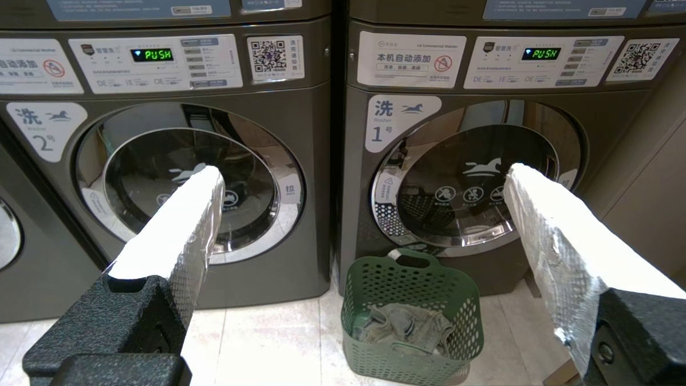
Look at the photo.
Does the pale tiled floor @ <265, 339> appear deeper in the image than the spot at <190, 55>?
1. Yes
2. No
1.
Check whether the distance from the camera to the green laundry basket @ <411, 304> is below 200 centimetres.
1. No
2. Yes
2.
What is the distance between the grey clothes @ <399, 327> and the pale tiled floor @ <265, 339>, measured point to point?
1. 7 centimetres
2. 24 centimetres
3. 13 centimetres
4. 45 centimetres
4.
Which is closer to the camera if you compare the spot at <121, 35> and the grey clothes @ <399, 327>?
1. the grey clothes @ <399, 327>
2. the spot at <121, 35>
2.
Which is nearer in depth, the spot at <301, 3> or the spot at <639, 203>?
1. the spot at <639, 203>
2. the spot at <301, 3>
2.
what depth is the spot at <581, 16> at
1. 129 centimetres
2. 494 centimetres
3. 66 centimetres
4. 253 centimetres
3.
